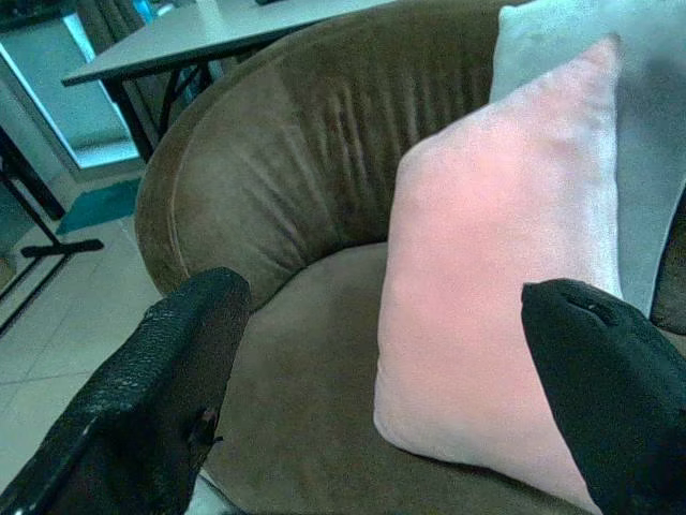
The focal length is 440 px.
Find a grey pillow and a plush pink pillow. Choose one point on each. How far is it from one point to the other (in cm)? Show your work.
Grey pillow: pixel (543, 32), depth ≈ 48.6 cm
Plush pink pillow: pixel (506, 201), depth ≈ 41.0 cm
Difference across the image ≈ 21.1 cm
Depth difference = 48.6 − 41.0 = 7.6 cm
Distance = √(difference across the image² + depth difference²) = √(21.1² + 7.6²) = 22.4 cm
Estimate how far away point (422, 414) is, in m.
0.437
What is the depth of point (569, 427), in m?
0.084
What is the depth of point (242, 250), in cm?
69.9
